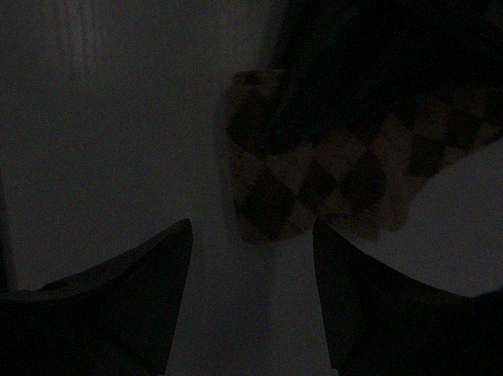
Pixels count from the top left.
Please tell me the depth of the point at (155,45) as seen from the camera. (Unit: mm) 159 millimeters
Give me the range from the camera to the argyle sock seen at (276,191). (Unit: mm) 154 millimeters
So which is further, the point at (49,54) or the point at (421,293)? The point at (49,54)
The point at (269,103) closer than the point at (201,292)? Yes
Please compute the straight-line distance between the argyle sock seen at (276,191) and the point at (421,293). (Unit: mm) 92 millimeters
